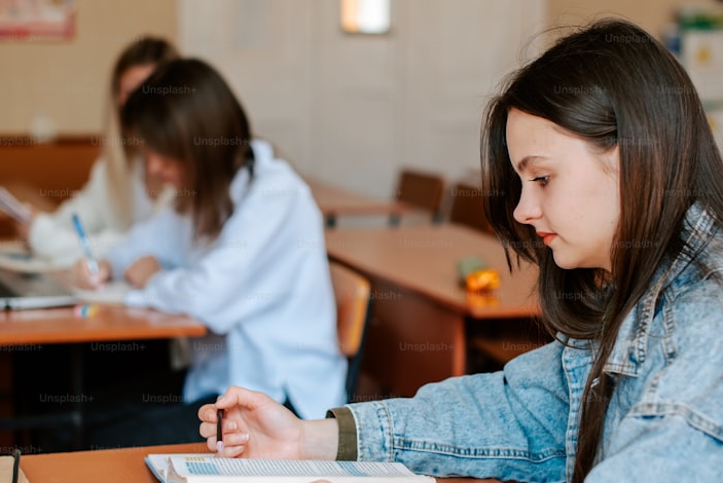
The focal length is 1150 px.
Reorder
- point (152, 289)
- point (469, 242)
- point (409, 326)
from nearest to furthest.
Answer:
point (152, 289)
point (409, 326)
point (469, 242)

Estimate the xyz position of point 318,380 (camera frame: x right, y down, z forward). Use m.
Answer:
(-0.10, 0.31, 2.53)

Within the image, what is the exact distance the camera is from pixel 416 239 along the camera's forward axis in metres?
3.66

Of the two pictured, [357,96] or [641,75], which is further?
[357,96]

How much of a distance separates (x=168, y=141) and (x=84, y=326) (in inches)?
17.4

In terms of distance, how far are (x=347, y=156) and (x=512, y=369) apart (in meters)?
4.87

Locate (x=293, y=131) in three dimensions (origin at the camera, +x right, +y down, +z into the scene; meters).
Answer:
(-0.36, -0.58, 6.04)

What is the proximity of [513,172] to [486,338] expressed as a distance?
2086 millimetres

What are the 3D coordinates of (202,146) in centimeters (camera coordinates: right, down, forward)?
(-35, -21, 252)

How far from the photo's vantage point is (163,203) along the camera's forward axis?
3130 mm

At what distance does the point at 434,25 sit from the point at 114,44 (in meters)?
1.77

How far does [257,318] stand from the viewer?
252 centimetres

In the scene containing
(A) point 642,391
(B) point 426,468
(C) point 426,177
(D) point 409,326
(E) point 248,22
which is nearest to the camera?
(A) point 642,391

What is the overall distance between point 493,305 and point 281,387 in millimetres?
544

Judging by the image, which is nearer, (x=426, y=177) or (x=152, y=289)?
(x=152, y=289)

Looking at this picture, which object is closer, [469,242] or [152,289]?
[152,289]

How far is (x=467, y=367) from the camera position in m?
3.01

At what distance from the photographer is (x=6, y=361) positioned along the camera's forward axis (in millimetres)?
4244

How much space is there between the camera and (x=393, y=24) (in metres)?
6.21

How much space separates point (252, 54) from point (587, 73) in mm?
4881

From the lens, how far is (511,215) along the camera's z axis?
134cm

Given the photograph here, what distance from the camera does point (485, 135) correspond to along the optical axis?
1.33 meters

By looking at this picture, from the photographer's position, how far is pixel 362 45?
243 inches
